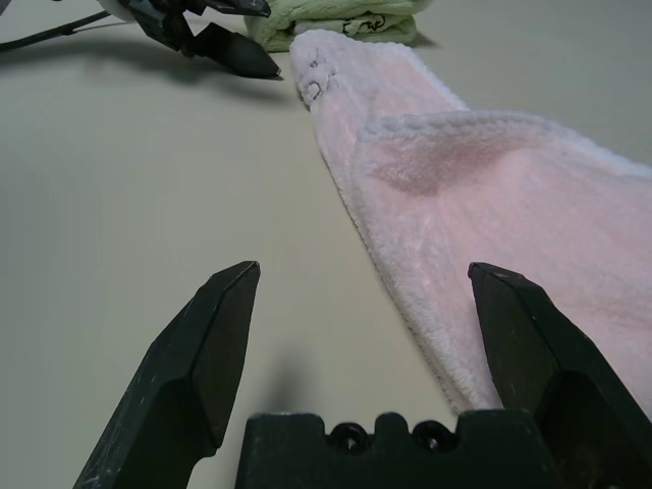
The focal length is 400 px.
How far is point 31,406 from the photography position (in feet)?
0.42

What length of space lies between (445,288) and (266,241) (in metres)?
0.08

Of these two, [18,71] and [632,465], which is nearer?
[632,465]

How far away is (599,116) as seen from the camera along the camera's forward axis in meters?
0.32

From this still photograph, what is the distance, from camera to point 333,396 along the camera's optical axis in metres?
0.14

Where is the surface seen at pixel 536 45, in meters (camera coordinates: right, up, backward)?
(0.236, 0.216, -0.432)

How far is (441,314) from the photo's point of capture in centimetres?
15.0

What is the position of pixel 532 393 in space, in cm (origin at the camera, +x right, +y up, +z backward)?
(4.5, -3.2, -8.4)

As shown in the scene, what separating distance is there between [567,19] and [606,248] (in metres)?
0.51

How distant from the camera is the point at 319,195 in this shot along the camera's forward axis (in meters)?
0.22

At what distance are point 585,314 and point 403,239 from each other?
2.88 inches

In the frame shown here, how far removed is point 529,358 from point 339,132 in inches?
7.18

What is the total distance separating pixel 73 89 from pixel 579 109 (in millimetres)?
390

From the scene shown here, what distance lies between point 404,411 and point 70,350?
11.9 centimetres

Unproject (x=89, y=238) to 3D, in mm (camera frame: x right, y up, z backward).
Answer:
(-105, 2, -181)

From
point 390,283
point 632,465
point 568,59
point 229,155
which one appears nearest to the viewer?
point 632,465

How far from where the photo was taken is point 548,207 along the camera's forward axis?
0.18 m

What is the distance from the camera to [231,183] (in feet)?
0.72

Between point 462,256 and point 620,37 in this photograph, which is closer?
point 462,256

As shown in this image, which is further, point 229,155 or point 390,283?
point 229,155

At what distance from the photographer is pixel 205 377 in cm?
8.1

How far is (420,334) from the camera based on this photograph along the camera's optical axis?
0.15 m

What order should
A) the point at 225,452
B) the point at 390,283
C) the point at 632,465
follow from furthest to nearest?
the point at 390,283 → the point at 225,452 → the point at 632,465
